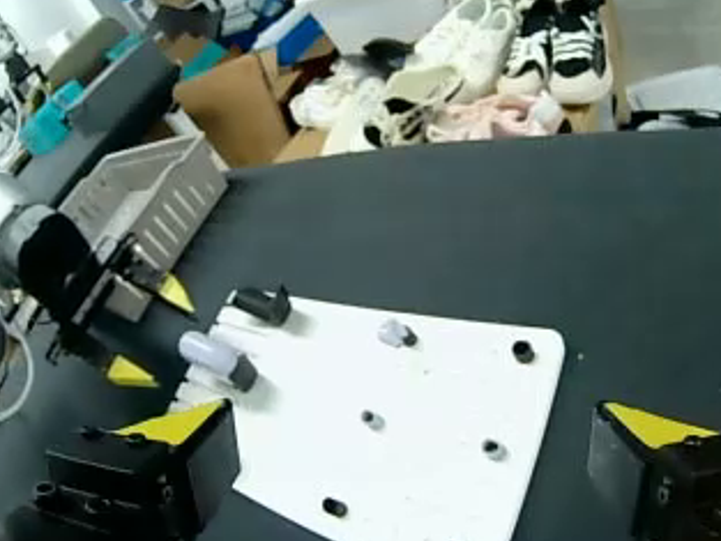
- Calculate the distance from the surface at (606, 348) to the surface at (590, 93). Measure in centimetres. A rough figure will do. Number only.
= 62
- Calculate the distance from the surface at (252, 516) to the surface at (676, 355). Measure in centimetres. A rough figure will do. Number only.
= 29
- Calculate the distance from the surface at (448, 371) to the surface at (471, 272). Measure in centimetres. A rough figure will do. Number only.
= 8
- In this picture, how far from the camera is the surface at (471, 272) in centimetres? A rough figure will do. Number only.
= 34
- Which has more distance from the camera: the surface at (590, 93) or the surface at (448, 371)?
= surface at (590, 93)
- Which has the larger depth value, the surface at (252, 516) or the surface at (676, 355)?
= surface at (252, 516)
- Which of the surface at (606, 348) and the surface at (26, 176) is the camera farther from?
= surface at (26, 176)
